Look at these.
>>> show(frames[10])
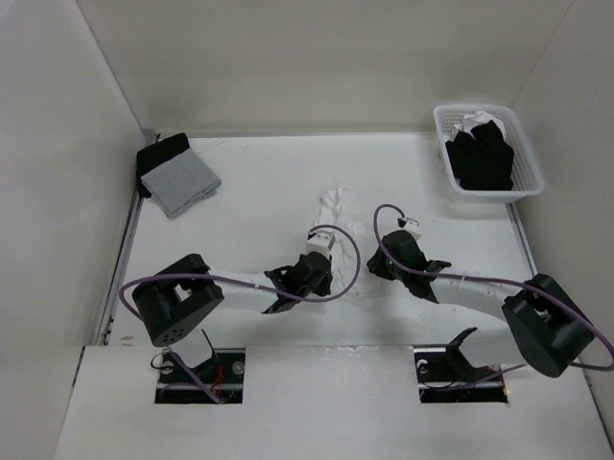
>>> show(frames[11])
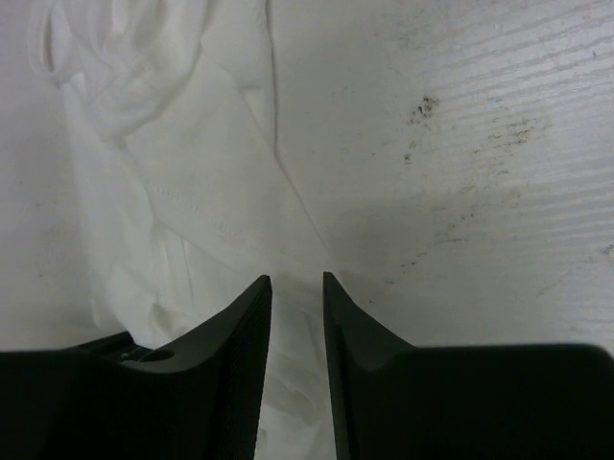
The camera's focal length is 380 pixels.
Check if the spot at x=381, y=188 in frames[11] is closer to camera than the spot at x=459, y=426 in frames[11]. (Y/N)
N
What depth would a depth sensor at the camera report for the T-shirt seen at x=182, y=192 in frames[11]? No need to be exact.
Looks like 18 centimeters.
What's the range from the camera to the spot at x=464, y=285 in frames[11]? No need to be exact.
Around 14 centimeters.
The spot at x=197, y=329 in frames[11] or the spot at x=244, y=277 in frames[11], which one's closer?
The spot at x=197, y=329 in frames[11] is in front.
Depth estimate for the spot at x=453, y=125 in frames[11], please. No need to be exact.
Roughly 13 centimeters.
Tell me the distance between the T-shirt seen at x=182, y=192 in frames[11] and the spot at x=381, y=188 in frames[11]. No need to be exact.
About 10 centimeters.
